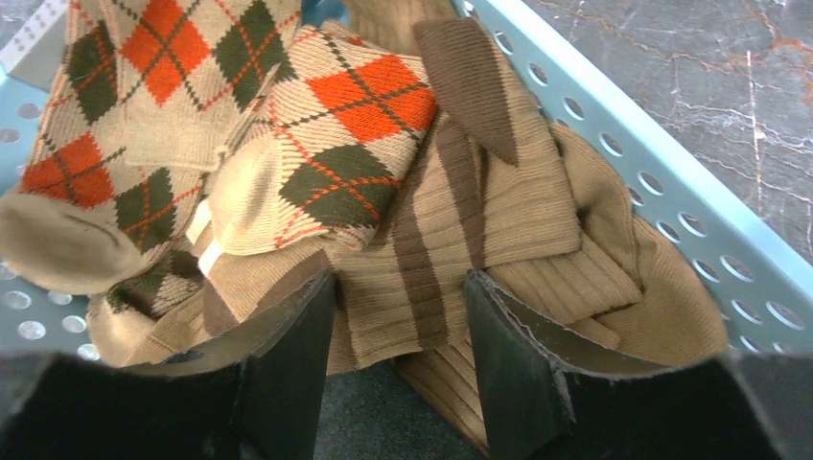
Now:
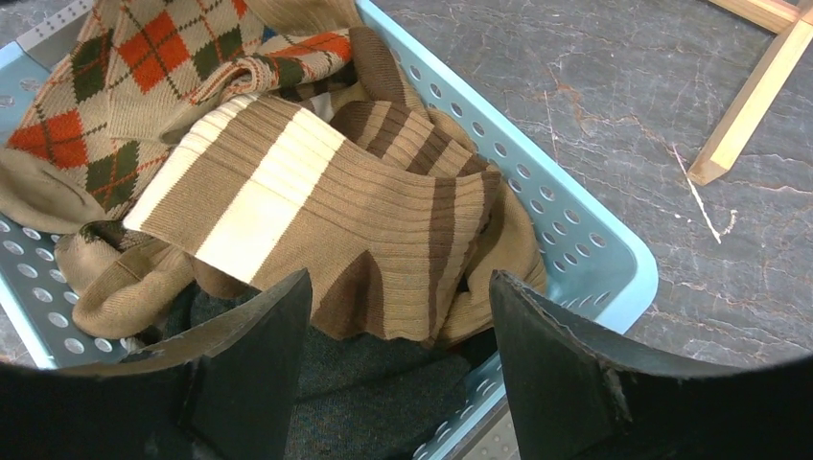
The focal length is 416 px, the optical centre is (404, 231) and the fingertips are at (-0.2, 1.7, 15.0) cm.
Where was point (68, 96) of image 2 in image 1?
[77, 118]
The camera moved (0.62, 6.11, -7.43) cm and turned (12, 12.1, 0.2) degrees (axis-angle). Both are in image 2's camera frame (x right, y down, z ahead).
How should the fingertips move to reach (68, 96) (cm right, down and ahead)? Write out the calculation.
Match in image 1: (77, 118)
Lens distortion: small
Corrected for the turn = (77, 118) rotated by (-12, -12.1, -0.2) degrees = (-78, 195)
Disparity in x = -78 - 68 = -146 px
Pixels from centre = -78 - 404 = -482 px
Depth = (focal length * move right - pixels from centre * move ahead) / disparity = (416 * 0.62 - (-482) * (-7.43)) / (-146) = (257.92 - 3581.26) / (-146) = -3323.34 / (-146) = 22.8 cm
Right of the camera ≈ -18.7 cm
Down from the camera ≈ -7.5 cm
From the fingertips = (right, down, depth) - fingertips = (-18.7, -7.5, 22.8) - (-0.2, 1.7, 15.0) = (-18.5, -9.2, 7.8) cm
Would closing now pinch that exact spot? no
